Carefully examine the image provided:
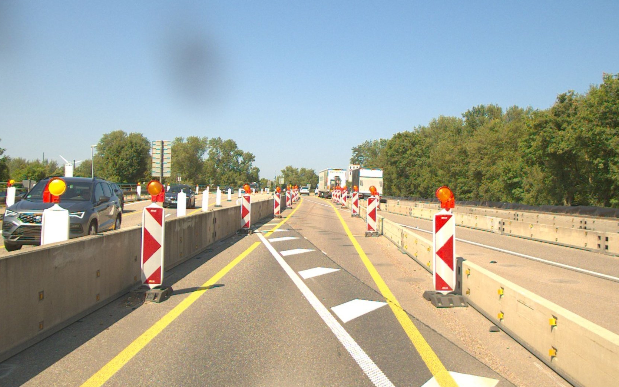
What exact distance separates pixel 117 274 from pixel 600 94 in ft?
129

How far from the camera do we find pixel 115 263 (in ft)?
25.4

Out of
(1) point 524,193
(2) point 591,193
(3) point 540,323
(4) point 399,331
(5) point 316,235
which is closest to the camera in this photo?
(3) point 540,323

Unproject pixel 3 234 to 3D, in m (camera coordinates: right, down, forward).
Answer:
(-8.83, 1.14, 17.22)

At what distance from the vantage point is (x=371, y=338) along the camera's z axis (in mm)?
6317

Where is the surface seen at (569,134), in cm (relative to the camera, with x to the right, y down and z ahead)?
(1700, -367, 3928)

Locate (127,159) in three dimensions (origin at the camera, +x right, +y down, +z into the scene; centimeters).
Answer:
(-2189, -388, 7169)

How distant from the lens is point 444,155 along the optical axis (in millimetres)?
70589

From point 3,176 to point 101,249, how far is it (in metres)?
33.3

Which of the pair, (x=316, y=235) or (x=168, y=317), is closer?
(x=168, y=317)

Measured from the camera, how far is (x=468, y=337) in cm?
634

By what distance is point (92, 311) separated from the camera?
22.9ft

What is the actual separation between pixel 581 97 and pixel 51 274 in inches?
1654

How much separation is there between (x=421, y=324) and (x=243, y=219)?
41.3ft

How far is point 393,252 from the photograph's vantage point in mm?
14580

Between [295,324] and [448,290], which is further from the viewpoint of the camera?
[448,290]

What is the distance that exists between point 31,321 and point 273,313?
2858 millimetres

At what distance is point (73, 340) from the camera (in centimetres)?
593

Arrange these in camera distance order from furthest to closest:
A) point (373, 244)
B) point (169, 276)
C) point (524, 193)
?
point (524, 193) → point (373, 244) → point (169, 276)

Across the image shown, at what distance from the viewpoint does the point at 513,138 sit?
57604mm

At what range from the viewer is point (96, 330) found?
628 centimetres

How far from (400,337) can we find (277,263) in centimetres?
597
